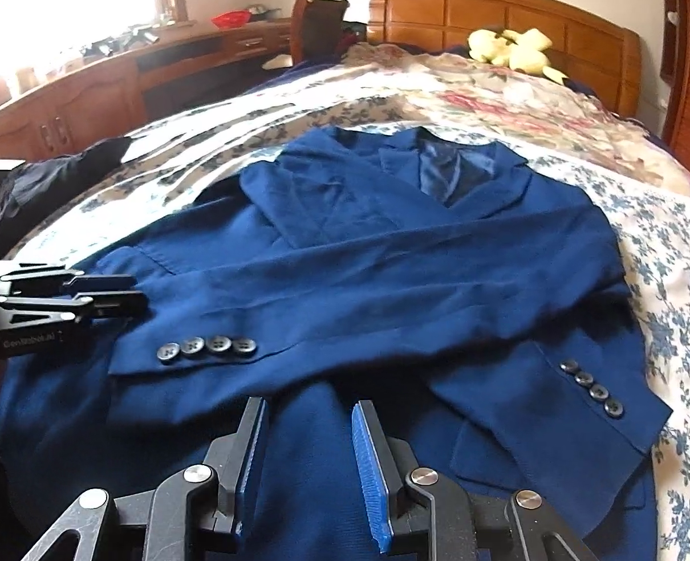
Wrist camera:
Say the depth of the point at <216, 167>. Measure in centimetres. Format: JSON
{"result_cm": 47.7}
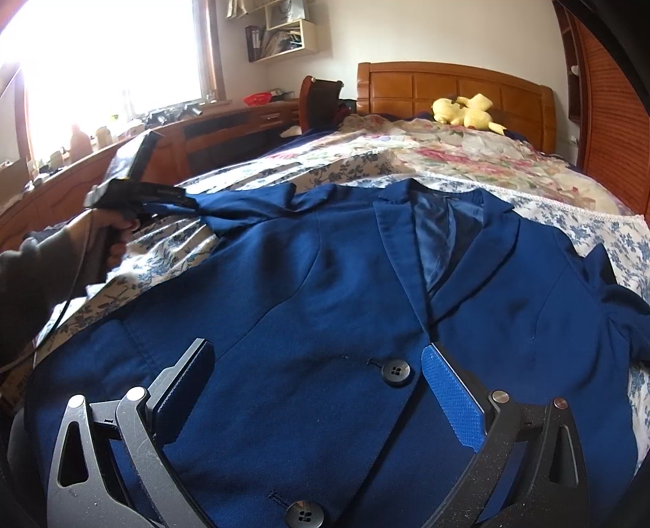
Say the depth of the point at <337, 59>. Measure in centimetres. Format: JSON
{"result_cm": 145.6}
